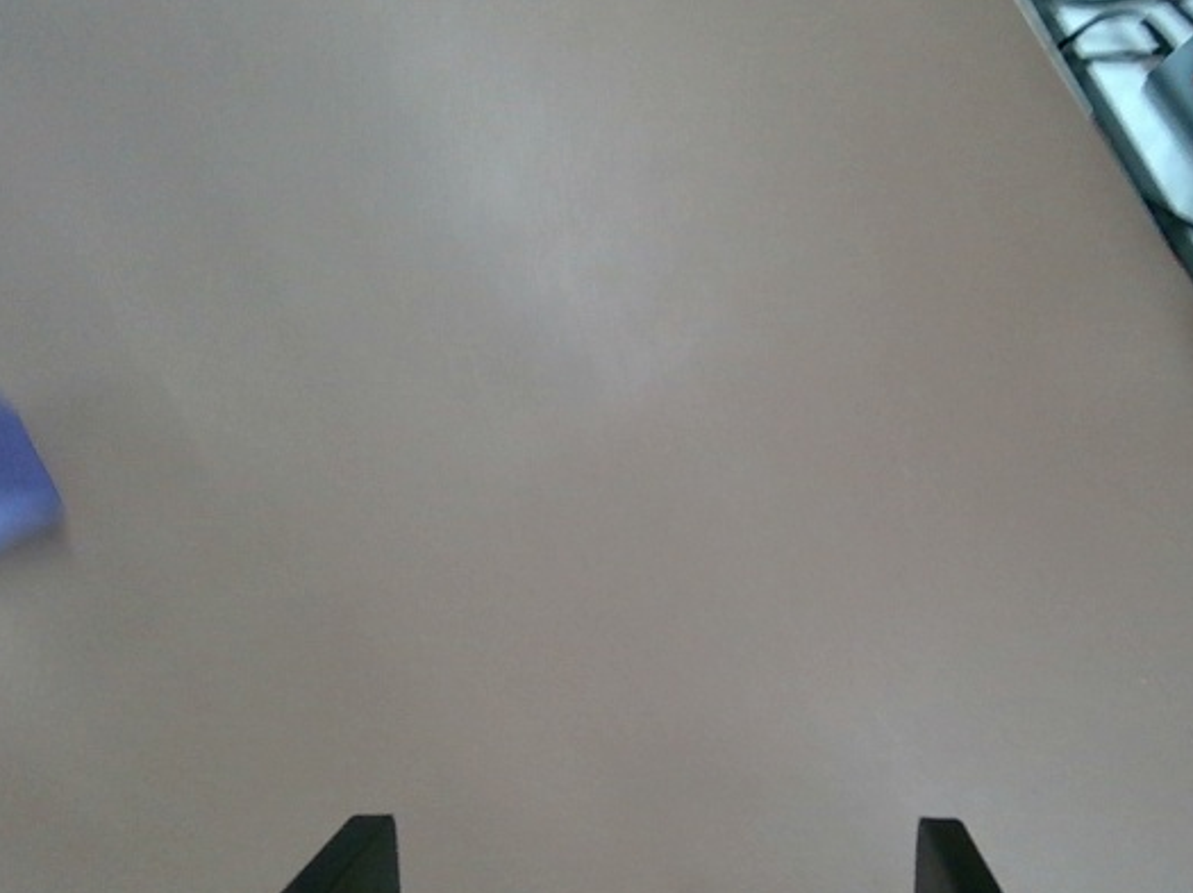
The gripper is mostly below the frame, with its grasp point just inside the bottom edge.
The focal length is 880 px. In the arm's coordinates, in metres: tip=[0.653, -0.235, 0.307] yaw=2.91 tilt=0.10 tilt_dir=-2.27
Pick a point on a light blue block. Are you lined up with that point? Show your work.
Light blue block: at (19, 503)
Where the gripper would land: (667, 653)
Gap right in the picture: about -0.324 m
Gap up in the picture: about 0.085 m
Picture right, in the arm's axes = (cos(yaw), sin(yaw)) = (cos(2.91), sin(2.91)) = (-0.973, 0.230)
Picture up, in the arm's axes = (-sin(yaw), cos(yaw)) = (-0.230, -0.973)
Move = gap right * picture right + gap up * picture up = -0.324 * (-0.973, 0.230) + 0.085 * (-0.230, -0.973) = (0.296, -0.157) m
New position = tip + move = (0.653, -0.235) + (0.296, -0.157) = (0.949, -0.392) m
Distance to move = sqrt(0.296^2 + (-0.157)^2) = 0.335 m
Lined up (within 0.02 m)? 0.335 >= 0.02, so no
